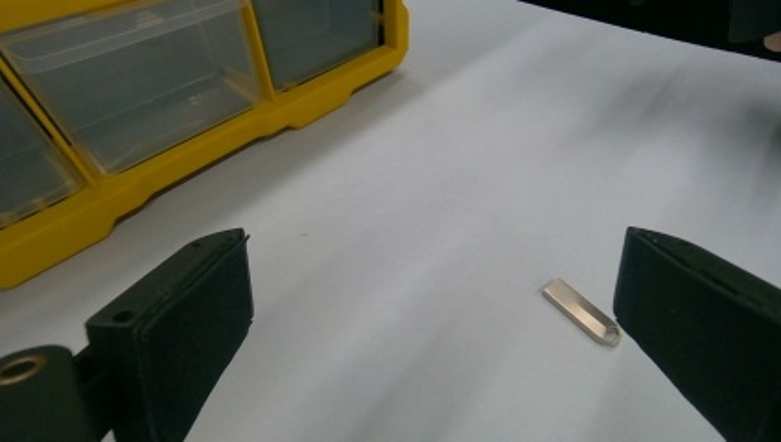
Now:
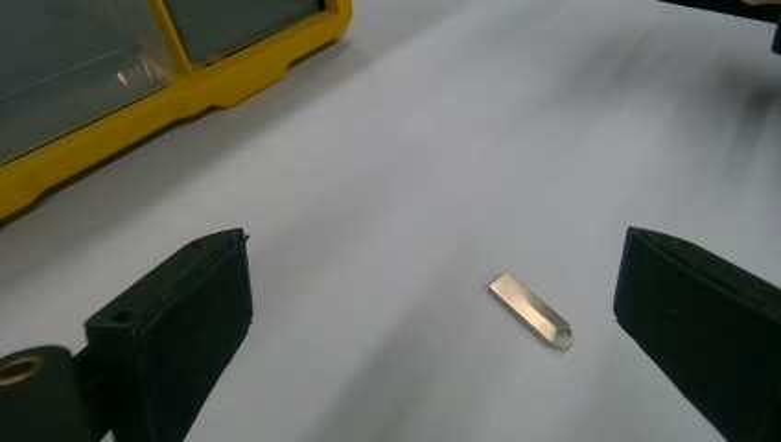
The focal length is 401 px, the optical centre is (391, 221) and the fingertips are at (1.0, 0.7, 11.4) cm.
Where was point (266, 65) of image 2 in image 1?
[335, 91]
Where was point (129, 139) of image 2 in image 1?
[219, 152]
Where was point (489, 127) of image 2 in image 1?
[533, 152]
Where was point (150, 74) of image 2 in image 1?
[237, 97]
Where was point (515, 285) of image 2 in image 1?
[566, 289]
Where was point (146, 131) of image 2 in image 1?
[232, 146]
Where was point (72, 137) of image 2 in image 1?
[177, 149]
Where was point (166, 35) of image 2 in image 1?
[256, 65]
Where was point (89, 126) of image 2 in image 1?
[190, 140]
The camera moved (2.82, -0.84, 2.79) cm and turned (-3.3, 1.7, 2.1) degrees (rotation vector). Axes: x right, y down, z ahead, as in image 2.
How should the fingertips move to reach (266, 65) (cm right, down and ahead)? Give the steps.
Same point in image 1: (335, 91)
Lens distortion: small
Without the rotation = (335, 91) rotated by (3.3, -1.7, -2.1) degrees = (316, 67)
Shift in x = 316 - 266 = 50 px
Pixels from centre = 316 - 391 = -75 px
Depth = (focal length · move right - pixels from centre · move ahead) / shift = (401 · 2.82 - (-75) · 2.79) / 50 = (1130.82 - (-209.25)) / 50 = 1340.07 / 50 = 26.8 cm
Right of the camera = (x - centre x) · depth / focal length = (266 - 391) · 26.8 / 401 = -8.4 cm
Down from the camera = (y - centre y) · depth / focal length = (65 - 221) · 26.8 / 401 = -10.4 cm
Offset = (right, down, depth) - fingertips = (-8.4, -10.4, 26.8) - (1.0, 0.7, 11.4) = (-9.4, -11.1, 15.4) cm
Would closing now pinch that exact spot? no
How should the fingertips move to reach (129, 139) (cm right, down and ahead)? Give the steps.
Same point in image 1: (219, 152)
Lens distortion: small
Without the rotation = (219, 152) rotated by (3.3, -1.7, -2.1) degrees = (200, 134)
Shift in x = 200 - 129 = 71 px
Pixels from centre = 200 - 391 = -191 px
Depth = (focal length · move right - pixels from centre · move ahead) / shift = (401 · 2.82 - (-191) · 2.79) / 71 = (1130.82 - (-532.89)) / 71 = 1663.71 / 71 = 23.4 cm
Right of the camera = (x - centre x) · depth / focal length = (129 - 391) · 23.4 / 401 = -15.3 cm
Down from the camera = (y - centre y) · depth / focal length = (139 - 221) · 23.4 / 401 = -4.8 cm
Offset = (right, down, depth) - fingertips = (-15.3, -4.8, 23.4) - (1.0, 0.7, 11.4) = (-16.3, -5.5, 12.0) cm
Would closing now pinch that exact spot? no
